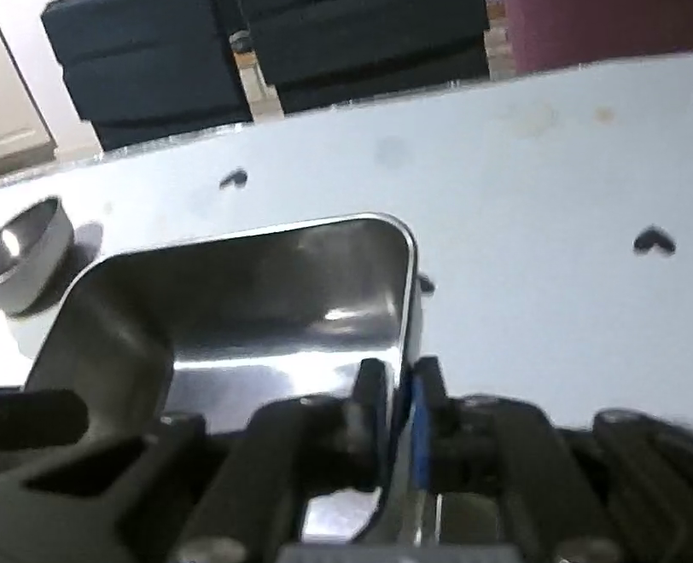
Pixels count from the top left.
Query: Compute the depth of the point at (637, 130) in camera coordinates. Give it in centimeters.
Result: 44.9 centimeters
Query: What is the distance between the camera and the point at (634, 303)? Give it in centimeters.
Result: 33.8 centimeters
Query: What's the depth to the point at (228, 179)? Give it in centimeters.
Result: 54.9 centimeters
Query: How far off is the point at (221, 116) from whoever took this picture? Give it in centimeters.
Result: 104.1 centimeters
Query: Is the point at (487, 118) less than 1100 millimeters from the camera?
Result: Yes
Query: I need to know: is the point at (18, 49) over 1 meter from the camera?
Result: Yes
